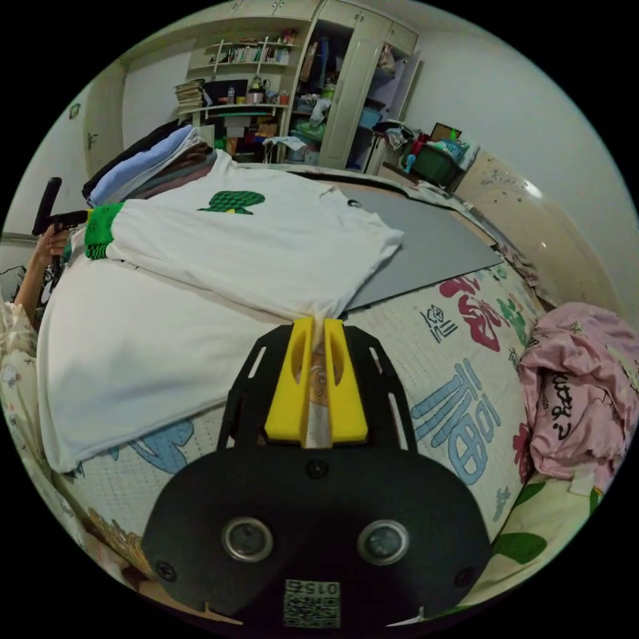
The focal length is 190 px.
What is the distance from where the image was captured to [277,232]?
1.282 feet

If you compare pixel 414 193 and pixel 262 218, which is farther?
pixel 414 193

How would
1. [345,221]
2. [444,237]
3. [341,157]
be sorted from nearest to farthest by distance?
[345,221]
[444,237]
[341,157]

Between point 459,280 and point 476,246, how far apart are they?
0.726 meters

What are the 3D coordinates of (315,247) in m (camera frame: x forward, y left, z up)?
(0.394, -0.001, 0.170)

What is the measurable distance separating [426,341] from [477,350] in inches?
6.92

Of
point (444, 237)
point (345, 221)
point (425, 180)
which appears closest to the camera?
point (345, 221)

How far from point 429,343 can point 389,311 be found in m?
0.102

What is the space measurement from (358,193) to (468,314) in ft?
2.432

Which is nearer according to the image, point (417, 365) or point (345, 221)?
point (417, 365)

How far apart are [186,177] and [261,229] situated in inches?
27.48

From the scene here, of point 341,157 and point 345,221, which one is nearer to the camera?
point 345,221

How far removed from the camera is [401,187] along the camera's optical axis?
4.120 feet

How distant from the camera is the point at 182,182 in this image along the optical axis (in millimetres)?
575

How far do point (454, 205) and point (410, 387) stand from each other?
2.410 m

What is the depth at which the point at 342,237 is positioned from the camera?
0.441 metres

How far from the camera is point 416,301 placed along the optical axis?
0.388 metres

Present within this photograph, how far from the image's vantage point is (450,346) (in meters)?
0.338

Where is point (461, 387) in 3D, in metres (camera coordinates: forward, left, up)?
(0.287, -0.282, -0.120)

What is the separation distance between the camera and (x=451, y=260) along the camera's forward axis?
581 millimetres

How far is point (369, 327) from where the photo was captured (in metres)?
0.320

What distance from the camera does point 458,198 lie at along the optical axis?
178.7 cm

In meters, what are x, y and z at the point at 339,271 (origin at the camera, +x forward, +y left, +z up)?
(0.361, -0.047, 0.105)
